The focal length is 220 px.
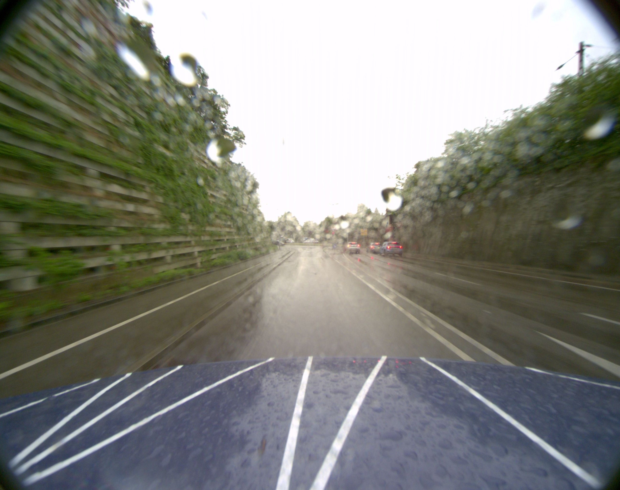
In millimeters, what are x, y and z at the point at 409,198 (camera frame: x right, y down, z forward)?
(10976, -5458, 24420)

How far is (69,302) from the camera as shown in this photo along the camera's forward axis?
5.31 meters

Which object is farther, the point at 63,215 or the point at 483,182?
the point at 483,182

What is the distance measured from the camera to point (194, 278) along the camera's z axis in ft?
29.2

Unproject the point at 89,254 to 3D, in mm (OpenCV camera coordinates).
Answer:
(-6637, 209, 6520)

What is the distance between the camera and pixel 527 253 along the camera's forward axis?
10580mm

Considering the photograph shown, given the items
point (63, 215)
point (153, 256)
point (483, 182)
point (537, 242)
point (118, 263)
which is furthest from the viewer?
point (483, 182)

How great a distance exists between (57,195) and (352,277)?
32.6 feet

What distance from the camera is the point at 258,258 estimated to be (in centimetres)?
2000

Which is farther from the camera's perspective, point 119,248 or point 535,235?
point 535,235

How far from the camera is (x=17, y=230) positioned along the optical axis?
15.8 ft

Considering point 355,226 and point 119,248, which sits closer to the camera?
point 119,248

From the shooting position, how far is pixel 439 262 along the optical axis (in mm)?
19087

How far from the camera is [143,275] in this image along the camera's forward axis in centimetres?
678

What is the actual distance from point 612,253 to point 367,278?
8.19 m

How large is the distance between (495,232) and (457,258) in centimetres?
357

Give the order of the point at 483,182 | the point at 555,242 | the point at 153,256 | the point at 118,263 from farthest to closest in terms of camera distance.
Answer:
the point at 483,182 → the point at 555,242 → the point at 153,256 → the point at 118,263

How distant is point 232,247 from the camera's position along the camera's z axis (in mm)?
18571

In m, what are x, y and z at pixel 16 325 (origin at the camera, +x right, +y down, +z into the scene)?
(-5.44, 1.43, 4.02)

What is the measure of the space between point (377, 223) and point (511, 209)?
5037cm

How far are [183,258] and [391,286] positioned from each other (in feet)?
32.6

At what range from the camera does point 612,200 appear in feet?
25.5

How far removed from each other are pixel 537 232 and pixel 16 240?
711 inches
